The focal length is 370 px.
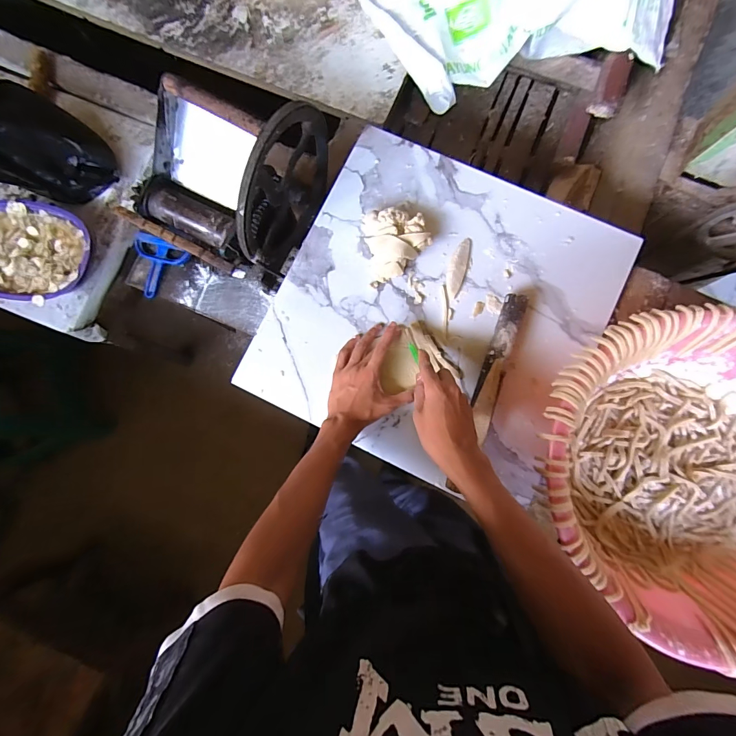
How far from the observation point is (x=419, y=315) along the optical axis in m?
0.59

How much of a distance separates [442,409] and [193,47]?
108.5 cm

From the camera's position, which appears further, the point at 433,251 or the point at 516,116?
the point at 516,116

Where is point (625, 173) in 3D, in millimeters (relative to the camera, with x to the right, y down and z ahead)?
(595, -450, 853)

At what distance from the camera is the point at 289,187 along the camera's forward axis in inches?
23.94

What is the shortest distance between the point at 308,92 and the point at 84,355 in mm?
1229

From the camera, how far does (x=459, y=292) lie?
592 mm

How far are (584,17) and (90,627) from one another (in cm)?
215.7

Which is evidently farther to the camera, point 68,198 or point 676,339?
point 68,198

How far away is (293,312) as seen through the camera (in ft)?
1.97

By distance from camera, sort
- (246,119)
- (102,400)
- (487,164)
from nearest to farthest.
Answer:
(246,119) → (487,164) → (102,400)

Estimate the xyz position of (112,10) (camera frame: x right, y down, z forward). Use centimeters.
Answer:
(-63.2, -88.4, 91.1)

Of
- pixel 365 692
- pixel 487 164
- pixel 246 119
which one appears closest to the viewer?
pixel 365 692

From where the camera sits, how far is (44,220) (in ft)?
2.74

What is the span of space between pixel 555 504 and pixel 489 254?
0.38m

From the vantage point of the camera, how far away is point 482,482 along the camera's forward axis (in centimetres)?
40.4

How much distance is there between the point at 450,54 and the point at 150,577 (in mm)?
1881

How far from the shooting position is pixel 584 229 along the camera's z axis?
0.60 metres

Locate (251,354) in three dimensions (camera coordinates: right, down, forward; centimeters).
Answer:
(-18.7, -2.1, 59.5)

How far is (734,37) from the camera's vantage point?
113.3cm

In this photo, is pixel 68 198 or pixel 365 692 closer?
pixel 365 692

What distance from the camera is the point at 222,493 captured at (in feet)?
5.32

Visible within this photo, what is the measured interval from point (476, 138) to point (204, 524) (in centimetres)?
172.8
